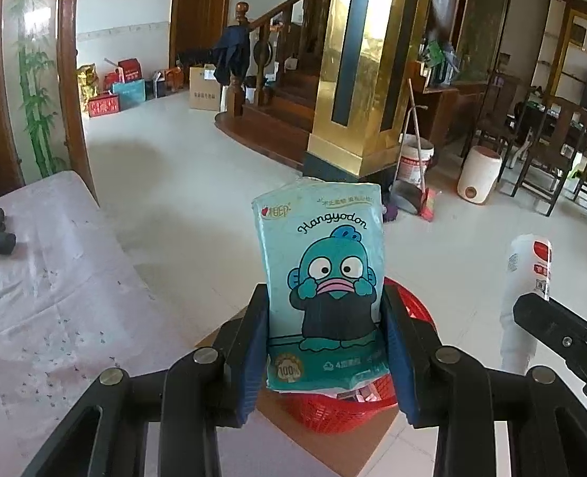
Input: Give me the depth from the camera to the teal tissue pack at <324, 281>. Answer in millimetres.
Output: Roughly 98 mm
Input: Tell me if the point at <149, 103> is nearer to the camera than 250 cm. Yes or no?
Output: No
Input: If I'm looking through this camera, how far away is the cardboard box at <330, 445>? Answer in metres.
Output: Roughly 0.398 m
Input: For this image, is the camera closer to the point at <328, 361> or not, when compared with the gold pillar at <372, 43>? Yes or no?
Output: Yes
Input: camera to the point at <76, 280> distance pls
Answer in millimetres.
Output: Roughly 408 mm
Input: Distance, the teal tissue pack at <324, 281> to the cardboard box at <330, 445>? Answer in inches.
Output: Roughly 16.4 in
